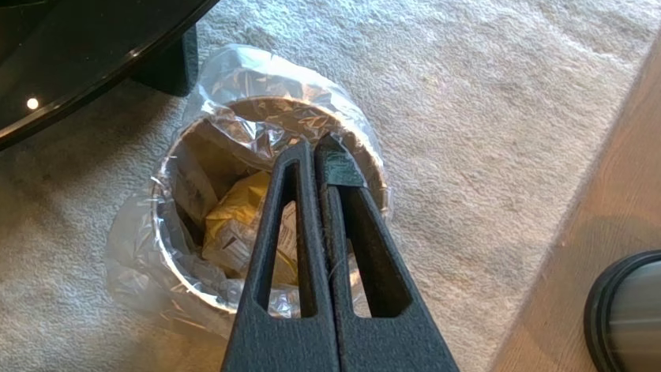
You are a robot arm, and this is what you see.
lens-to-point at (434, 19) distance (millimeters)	856
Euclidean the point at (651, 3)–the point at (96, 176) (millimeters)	933
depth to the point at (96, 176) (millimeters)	730
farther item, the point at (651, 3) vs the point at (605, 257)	point at (651, 3)
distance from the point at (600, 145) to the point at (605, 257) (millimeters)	168
